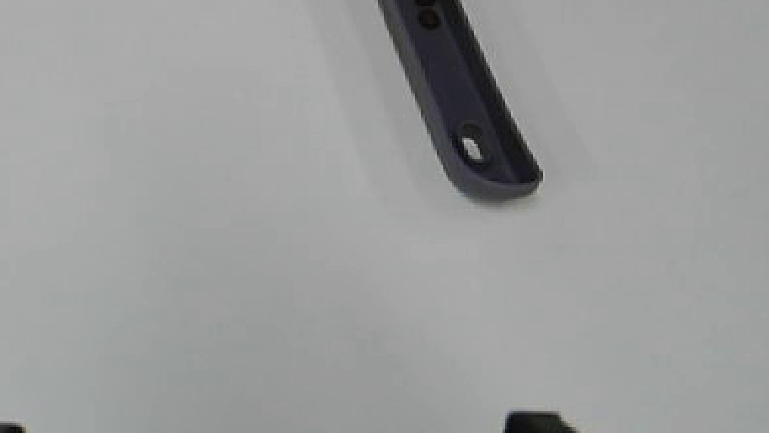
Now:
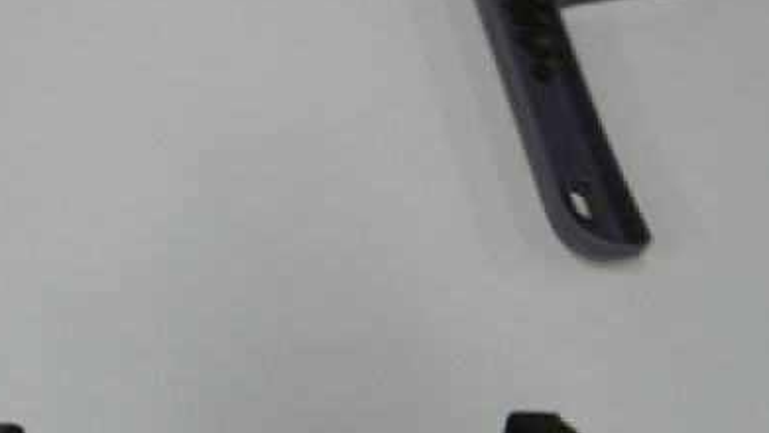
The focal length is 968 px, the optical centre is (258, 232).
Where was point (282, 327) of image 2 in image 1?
[185, 297]
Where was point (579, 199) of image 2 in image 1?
[470, 144]
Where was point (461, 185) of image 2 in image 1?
[354, 139]
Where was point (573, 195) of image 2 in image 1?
[464, 140]
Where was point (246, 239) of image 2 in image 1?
[144, 210]
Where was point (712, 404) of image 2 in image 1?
[606, 334]
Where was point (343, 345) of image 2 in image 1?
[247, 309]
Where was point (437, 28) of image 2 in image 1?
out of view
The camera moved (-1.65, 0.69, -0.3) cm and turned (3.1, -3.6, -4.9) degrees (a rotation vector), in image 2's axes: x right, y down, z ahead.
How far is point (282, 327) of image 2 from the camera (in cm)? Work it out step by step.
Match in image 1: (185, 297)
Lens distortion: small
Corrected for the turn = (185, 297) rotated by (-3.1, 3.6, 4.9) degrees = (238, 346)
Parallax in x = 238 - 282 = -44 px
Pixels from centre = 238 - 258 = -20 px
Depth = (focal length · move right - pixels from centre · move ahead) / parallax = (968 · (-1.65) - (-20) · (-0.3)) / (-44) = (-1597.2 - 6) / (-44) = -1603.2 / (-44) = 36.4 cm
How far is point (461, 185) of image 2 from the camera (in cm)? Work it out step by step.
Match in image 1: (354, 139)
Lens distortion: small
Corrected for the turn = (354, 139) rotated by (-3.1, 3.6, 4.9) degrees = (421, 202)
Parallax in x = 421 - 461 = -40 px
Pixels from centre = 421 - 258 = 163 px
Depth = (focal length · move right - pixels from centre · move ahead) / parallax = (968 · (-1.65) - 163 · (-0.3)) / (-40) = (-1597.2 - (-48.9)) / (-40) = -1548.3 / (-40) = 38.7 cm
